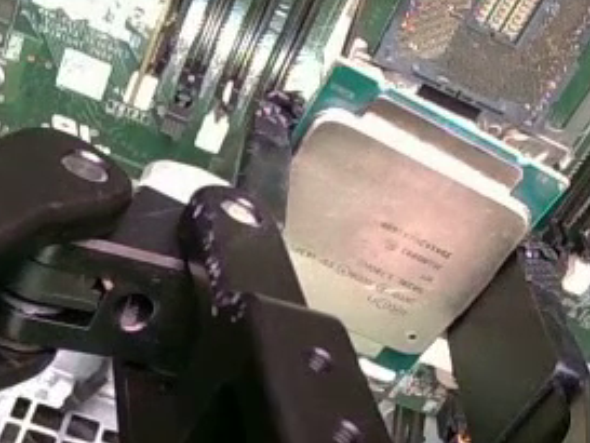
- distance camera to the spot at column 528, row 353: 0.133 m
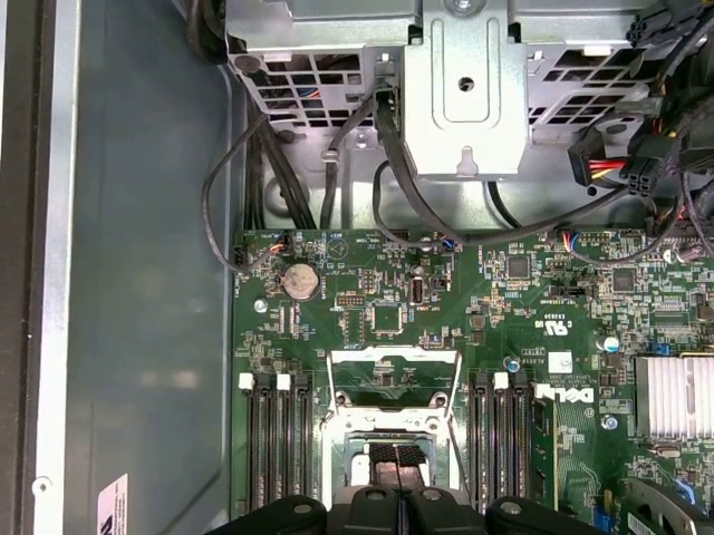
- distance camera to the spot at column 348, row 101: 0.230 m
